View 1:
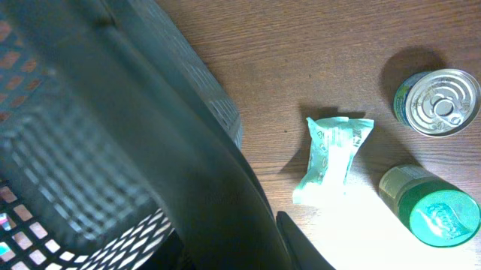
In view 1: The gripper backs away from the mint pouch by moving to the left.
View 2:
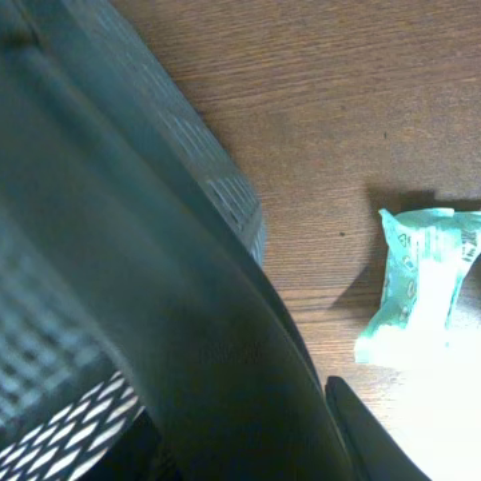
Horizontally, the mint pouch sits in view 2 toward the right.
